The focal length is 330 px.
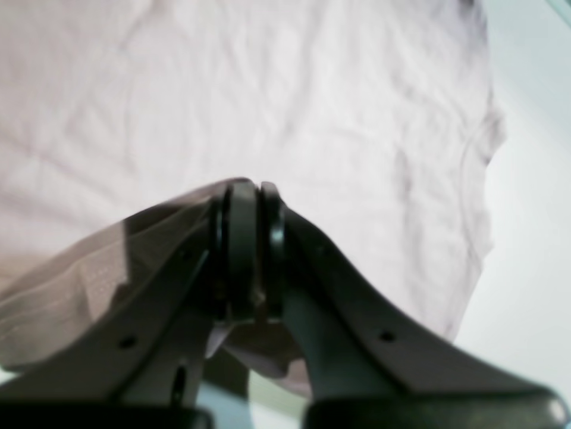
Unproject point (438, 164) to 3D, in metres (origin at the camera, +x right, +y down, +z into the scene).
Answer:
(0.135, -0.045, 0.304)

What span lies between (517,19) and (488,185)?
10.23 inches

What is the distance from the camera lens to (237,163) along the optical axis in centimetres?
21.0

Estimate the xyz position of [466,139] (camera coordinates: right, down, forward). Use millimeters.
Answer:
(172, -72, 331)

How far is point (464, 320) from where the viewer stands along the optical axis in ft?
0.93

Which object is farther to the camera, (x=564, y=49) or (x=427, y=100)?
(x=564, y=49)

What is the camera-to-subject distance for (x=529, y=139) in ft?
1.28

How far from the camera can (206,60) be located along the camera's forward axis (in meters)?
0.21

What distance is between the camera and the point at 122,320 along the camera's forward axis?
0.06m

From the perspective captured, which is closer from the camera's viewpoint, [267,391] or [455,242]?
[267,391]

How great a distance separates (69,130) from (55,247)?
0.06 m

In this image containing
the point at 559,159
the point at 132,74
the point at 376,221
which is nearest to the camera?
the point at 132,74

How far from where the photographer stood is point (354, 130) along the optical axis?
26.6 cm

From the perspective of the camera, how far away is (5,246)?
0.476 feet

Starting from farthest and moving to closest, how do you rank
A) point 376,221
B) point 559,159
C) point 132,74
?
point 559,159, point 376,221, point 132,74

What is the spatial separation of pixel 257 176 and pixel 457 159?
207mm

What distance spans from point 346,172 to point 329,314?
7.79 inches

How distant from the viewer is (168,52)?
0.656 feet

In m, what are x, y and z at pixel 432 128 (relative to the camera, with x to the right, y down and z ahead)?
(0.133, -0.078, 0.311)

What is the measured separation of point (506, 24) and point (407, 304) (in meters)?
0.38

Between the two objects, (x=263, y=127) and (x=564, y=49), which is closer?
(x=263, y=127)

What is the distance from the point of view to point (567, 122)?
44.6cm
